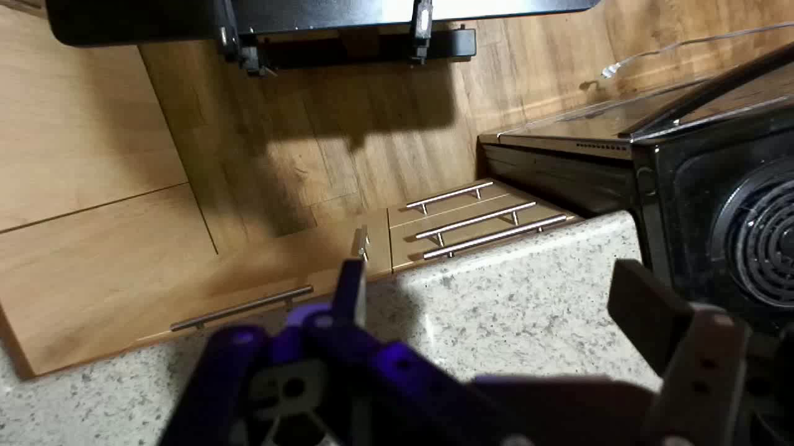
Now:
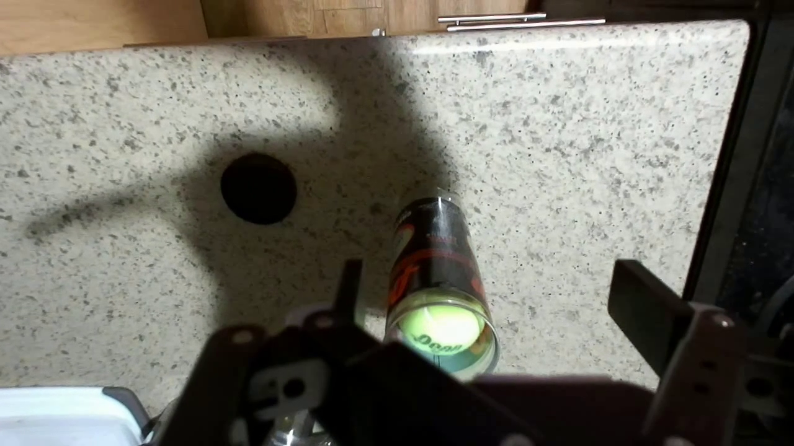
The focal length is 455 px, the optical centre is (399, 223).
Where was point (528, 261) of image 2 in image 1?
hidden
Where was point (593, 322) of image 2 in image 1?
out of view
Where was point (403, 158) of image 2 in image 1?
hidden
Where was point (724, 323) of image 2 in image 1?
on the gripper
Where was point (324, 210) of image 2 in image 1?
hidden
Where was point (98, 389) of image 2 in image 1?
out of view
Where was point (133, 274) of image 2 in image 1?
out of view
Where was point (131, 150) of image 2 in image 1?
hidden
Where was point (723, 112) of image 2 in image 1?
hidden
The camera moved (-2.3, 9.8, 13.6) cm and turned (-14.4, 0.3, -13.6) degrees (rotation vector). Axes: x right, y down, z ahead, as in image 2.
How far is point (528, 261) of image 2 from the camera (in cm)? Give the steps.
Match in image 1: hidden, so can't triangulate
Depth by eye ~ 52.0 cm
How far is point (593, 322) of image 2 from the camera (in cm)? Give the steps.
Match in image 1: out of view, so can't triangulate
Depth by eye ~ 55.7 cm
